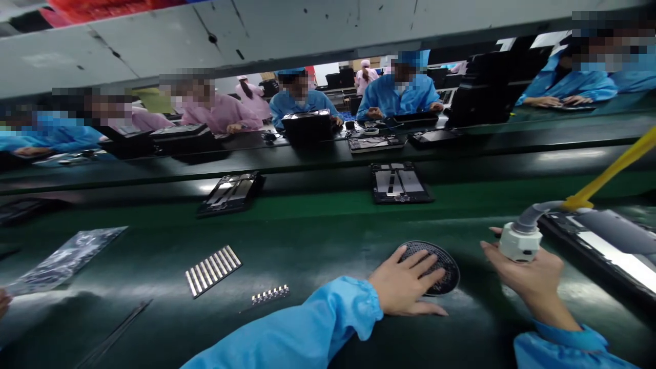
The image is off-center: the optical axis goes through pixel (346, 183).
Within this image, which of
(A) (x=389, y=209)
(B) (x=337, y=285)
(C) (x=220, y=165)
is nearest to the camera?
(B) (x=337, y=285)

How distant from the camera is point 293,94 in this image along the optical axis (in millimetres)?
966

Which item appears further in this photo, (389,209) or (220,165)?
(220,165)

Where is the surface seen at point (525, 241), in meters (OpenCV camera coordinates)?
(0.206, 0.089, 0.183)

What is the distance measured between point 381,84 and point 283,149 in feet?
2.788

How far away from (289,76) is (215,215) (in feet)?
3.082

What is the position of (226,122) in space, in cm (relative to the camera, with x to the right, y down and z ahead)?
(-89.9, -60.7, 119.3)

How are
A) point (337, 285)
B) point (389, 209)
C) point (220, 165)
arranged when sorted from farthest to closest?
1. point (220, 165)
2. point (389, 209)
3. point (337, 285)

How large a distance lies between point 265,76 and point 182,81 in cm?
464.8

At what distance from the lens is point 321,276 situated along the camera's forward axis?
1.069 ft

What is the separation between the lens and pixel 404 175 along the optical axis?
53.4 cm

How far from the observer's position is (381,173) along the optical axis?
1.820ft

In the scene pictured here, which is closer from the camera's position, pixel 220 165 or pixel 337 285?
pixel 337 285

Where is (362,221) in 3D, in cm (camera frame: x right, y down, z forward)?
(4.3, 13.4, 42.1)

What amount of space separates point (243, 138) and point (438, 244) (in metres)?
1.579

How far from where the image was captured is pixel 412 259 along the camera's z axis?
0.307 meters

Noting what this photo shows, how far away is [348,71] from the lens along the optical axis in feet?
10.408

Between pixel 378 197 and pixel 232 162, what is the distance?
906 mm

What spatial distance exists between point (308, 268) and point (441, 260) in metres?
0.276

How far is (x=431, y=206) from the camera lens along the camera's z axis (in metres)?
0.444

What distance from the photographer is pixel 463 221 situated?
1.279 ft

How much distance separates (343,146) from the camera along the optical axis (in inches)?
36.42
